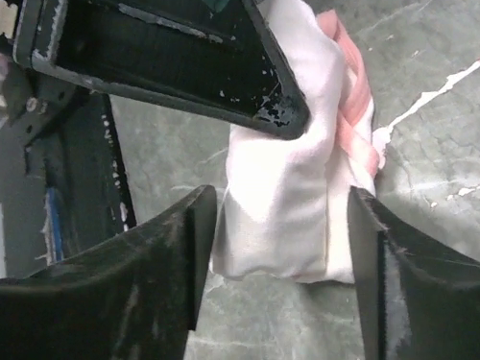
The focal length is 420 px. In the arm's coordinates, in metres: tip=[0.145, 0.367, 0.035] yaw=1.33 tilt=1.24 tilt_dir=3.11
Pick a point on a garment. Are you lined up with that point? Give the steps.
Garment: at (281, 235)
Where the gripper would land, going straight down: (283, 197)
Gap right in the picture ≈ 0.004 m
Gap up in the picture ≈ -0.015 m
Picture right, in the arm's axes = (cos(yaw), sin(yaw)) = (cos(1.33), sin(1.33)) = (0.238, 0.971)
Picture up, in the arm's axes = (-sin(yaw), cos(yaw)) = (-0.971, 0.238)
Move = gap right × picture right + gap up × picture up = 0.004 × (0.238, 0.971) + (-0.015) × (-0.971, 0.238) = (0.016, 0.000) m
Target = tip + move = (0.145, 0.367) + (0.016, 0.000) = (0.161, 0.367) m
Distance to move = √(0.016² + 0.000²) = 0.016 m
Lined up (within 0.02 m)? 0.016 < 0.02, so yes
